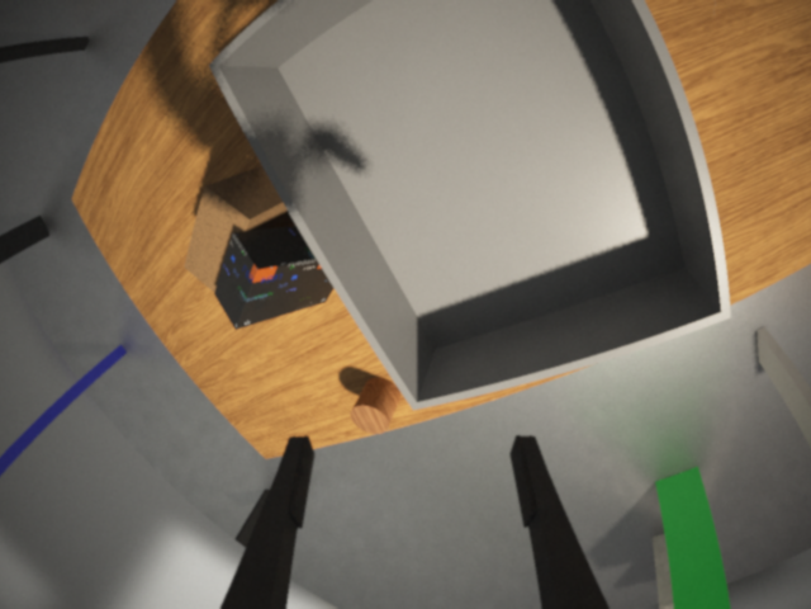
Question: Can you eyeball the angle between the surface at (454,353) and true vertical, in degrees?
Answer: 0

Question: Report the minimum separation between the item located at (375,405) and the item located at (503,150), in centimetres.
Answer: 6.3

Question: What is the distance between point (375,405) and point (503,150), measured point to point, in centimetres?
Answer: 26.1

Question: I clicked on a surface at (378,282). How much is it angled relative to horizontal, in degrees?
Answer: 90

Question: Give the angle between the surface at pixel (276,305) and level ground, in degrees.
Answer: 67

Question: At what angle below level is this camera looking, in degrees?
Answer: 57

